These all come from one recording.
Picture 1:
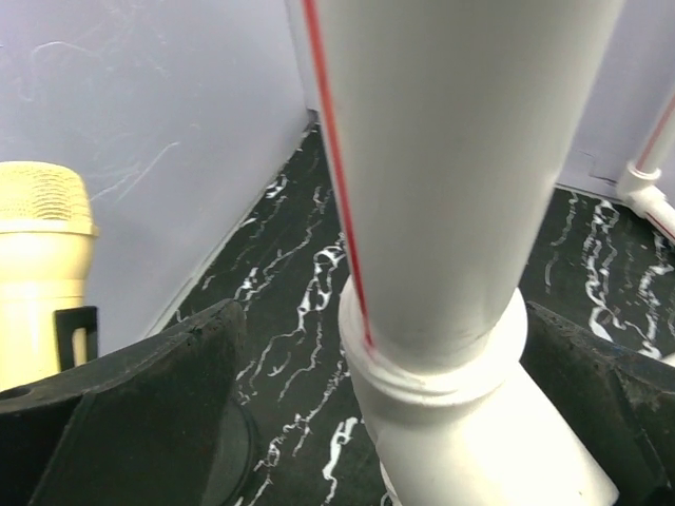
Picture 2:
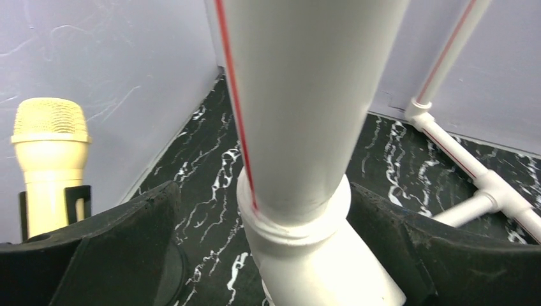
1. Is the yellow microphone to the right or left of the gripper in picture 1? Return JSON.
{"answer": "left"}
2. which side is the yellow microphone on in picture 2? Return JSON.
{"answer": "left"}
